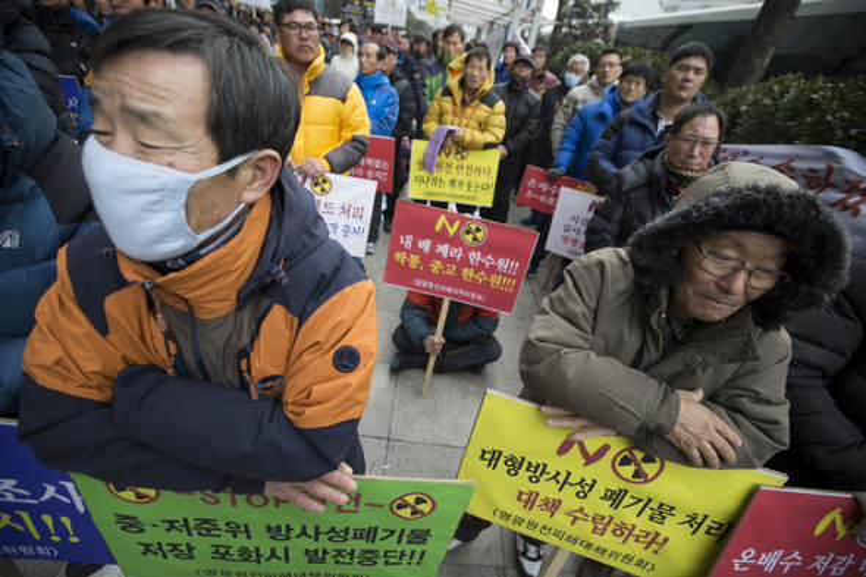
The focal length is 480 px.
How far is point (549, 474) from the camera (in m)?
0.880
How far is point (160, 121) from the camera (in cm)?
57.7
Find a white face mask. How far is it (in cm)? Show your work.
Pixel: (147, 203)
Opposite edges: (84, 172), (213, 234)
Span in the image = √((213 − 84)² + (234 − 172)²) = 143 px
True span ≈ 18.3 cm
Distance from the camera = focal length × true span ÷ span in the image = 480 × 18.3 ÷ 143 = 61.4 cm
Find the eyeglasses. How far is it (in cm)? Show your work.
Pixel: (736, 266)
Opposite edges: (700, 259), (790, 279)
Span in the image = √((790 − 700)² + (279 − 259)²) = 92 px
True span ≈ 14.9 cm
Distance from the camera = focal length × true span ÷ span in the image = 480 × 14.9 ÷ 92 = 77.7 cm
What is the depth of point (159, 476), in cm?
70.5
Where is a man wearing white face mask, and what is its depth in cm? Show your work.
Pixel: (200, 284)
Opposite edges: (178, 15), (217, 491)
Span in the image = √((217 − 178)² + (491 − 15)²) = 478 px
True span ≈ 68.2 cm
Distance from the camera = focal length × true span ÷ span in the image = 480 × 68.2 ÷ 478 = 68.5 cm
